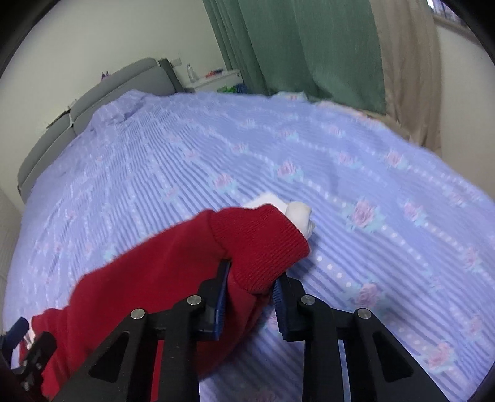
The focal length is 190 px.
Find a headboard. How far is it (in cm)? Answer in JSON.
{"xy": [150, 76], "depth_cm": 105.3}
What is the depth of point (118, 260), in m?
0.134
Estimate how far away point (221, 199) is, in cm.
17.7
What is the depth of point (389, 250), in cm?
10.9
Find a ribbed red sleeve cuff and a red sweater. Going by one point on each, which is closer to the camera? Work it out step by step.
Ribbed red sleeve cuff: at (262, 242), depth: about 10.1 cm
Red sweater: at (165, 270), depth: about 12.5 cm
Depths: 10.1 < 12.5
Answer: ribbed red sleeve cuff
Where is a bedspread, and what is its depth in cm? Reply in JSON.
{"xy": [402, 239], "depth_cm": 11.0}
